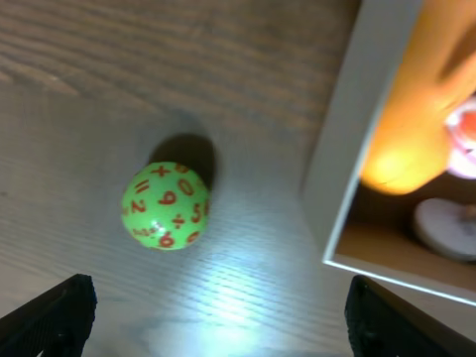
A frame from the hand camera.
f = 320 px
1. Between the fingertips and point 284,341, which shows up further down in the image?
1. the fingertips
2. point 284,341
2
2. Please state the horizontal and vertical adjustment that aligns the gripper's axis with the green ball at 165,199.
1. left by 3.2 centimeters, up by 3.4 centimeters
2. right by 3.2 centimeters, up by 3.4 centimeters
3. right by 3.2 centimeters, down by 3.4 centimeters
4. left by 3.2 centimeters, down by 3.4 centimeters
4
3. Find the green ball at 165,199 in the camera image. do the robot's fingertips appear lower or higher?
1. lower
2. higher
1
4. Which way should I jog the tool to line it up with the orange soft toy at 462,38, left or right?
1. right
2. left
1
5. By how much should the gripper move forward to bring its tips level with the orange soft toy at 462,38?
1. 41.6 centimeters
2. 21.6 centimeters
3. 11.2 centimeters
3
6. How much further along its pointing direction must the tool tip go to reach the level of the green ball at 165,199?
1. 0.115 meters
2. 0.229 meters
1
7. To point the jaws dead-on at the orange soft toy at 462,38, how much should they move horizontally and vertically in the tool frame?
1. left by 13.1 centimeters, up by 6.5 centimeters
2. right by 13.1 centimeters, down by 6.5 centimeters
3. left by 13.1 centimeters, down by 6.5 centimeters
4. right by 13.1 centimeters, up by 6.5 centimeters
4
